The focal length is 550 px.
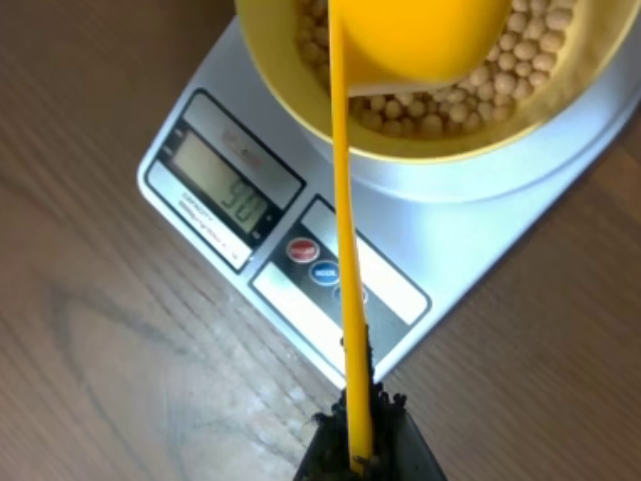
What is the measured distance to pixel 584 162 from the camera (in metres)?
0.20

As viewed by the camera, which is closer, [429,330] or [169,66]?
[429,330]

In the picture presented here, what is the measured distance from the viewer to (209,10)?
268 millimetres

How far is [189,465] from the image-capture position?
0.940 ft

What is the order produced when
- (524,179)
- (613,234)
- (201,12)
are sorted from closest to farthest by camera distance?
(524,179) < (613,234) < (201,12)

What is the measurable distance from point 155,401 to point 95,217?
0.335 ft

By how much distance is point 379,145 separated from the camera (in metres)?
0.17

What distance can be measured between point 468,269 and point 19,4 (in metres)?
0.27

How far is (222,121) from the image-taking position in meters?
0.24

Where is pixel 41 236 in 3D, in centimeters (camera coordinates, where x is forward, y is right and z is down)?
(30.7, -15.2, -0.2)

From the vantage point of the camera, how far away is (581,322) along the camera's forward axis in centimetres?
22.2

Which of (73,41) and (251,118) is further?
(73,41)

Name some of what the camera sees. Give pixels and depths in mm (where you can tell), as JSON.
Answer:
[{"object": "white scale", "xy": [524, 180], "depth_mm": 195}, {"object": "pale-yellow bowl", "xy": [268, 66], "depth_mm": 174}, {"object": "yellow scoop", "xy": [421, 14]}]

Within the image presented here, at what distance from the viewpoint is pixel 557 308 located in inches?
8.86

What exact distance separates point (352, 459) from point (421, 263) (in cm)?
15.3

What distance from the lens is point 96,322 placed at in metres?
0.30

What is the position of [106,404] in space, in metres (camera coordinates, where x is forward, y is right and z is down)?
(0.300, -0.116, 0.090)

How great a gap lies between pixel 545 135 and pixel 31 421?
31.1 centimetres
